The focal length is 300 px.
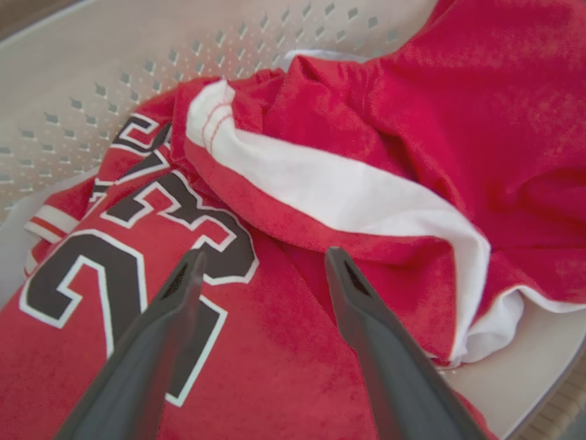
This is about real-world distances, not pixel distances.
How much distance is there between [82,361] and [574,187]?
0.702ft

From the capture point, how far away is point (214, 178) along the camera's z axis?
13.1cm

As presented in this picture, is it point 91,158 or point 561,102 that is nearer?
point 561,102

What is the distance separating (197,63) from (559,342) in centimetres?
22.6

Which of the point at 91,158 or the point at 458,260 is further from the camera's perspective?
the point at 91,158

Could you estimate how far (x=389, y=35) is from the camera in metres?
0.184

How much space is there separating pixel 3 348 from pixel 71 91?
108 millimetres

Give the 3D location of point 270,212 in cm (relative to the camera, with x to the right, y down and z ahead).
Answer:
(-0.9, -0.3, 12.9)

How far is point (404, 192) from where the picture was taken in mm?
130

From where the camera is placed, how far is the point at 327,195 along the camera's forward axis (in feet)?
0.421

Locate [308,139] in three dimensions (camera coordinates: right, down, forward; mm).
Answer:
(8, -40, 154)

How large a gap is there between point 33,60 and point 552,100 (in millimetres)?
214

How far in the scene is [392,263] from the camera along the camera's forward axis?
128 millimetres

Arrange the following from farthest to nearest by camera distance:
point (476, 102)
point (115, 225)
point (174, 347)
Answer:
point (476, 102), point (115, 225), point (174, 347)

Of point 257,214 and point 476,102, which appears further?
point 476,102

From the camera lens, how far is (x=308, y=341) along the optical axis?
0.123 metres

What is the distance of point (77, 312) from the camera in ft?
0.342

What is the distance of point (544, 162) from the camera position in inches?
5.74

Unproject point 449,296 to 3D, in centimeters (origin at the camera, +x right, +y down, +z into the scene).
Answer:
(5.8, 2.8, 11.5)

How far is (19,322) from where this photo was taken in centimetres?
9.7

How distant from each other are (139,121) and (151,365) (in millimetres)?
135

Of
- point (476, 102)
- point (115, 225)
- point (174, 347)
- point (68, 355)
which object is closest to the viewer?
point (174, 347)

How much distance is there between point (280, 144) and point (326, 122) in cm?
4.1
